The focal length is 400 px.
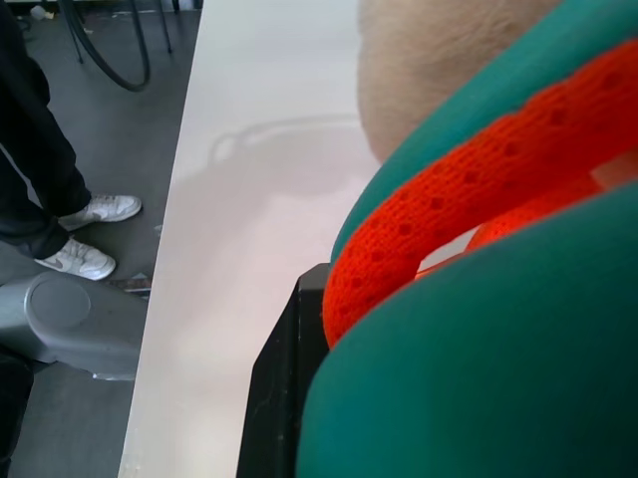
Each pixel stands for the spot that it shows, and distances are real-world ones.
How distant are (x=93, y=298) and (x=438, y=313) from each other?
1.347ft

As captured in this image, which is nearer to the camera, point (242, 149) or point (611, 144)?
point (611, 144)

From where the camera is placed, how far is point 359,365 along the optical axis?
2.68 inches

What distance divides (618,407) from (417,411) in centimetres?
2.7

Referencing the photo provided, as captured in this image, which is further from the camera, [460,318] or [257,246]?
[257,246]

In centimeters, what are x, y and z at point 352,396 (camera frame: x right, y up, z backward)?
(0.7, -2.7, -6.7)

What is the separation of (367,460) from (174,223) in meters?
0.26

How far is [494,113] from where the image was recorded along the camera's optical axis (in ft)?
0.19

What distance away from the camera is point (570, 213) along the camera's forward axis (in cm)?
6.2

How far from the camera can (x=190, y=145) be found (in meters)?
0.35

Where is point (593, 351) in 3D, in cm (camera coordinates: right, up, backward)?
(3.9, -1.6, -5.4)

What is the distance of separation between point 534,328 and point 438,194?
0.079ft

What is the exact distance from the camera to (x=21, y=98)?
822 mm

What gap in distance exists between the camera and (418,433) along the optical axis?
0.197 ft

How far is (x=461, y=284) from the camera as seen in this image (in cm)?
6.4

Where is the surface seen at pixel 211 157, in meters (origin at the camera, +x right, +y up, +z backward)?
(-0.088, 0.070, -0.340)

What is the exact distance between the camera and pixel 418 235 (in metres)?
0.07

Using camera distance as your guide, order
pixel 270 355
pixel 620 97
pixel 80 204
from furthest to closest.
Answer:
pixel 80 204 > pixel 270 355 > pixel 620 97

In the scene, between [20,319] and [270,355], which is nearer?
[270,355]

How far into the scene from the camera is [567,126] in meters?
0.06

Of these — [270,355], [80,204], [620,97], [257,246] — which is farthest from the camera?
[80,204]
